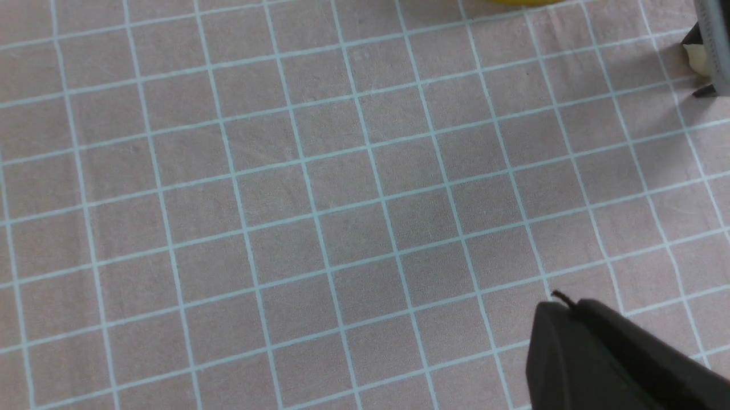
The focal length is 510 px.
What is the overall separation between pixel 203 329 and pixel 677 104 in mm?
393

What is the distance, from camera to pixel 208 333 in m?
0.333

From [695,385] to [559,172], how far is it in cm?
32.1

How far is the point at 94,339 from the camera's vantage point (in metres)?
0.325

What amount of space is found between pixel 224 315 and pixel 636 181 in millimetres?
315

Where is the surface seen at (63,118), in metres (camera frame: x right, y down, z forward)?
(-0.208, -0.064, 0.352)

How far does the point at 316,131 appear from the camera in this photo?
1.212 ft

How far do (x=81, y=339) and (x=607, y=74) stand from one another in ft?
1.391

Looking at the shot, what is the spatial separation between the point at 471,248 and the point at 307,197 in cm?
12.1

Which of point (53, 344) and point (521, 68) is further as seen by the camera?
point (521, 68)

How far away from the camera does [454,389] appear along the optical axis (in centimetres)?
34.2

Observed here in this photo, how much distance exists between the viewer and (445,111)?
38.5 cm

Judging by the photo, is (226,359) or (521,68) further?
(521,68)

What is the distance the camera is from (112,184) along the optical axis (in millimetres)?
346

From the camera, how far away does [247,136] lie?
1.192 ft

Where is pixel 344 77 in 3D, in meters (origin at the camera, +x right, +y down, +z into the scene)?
(-0.018, -0.100, 0.381)

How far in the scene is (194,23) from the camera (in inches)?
14.85

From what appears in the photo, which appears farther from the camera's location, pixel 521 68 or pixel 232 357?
pixel 521 68

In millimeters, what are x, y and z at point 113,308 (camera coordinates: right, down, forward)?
(-163, 62, 330)

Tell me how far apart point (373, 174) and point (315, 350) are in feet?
0.418

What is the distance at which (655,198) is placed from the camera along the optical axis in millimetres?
391
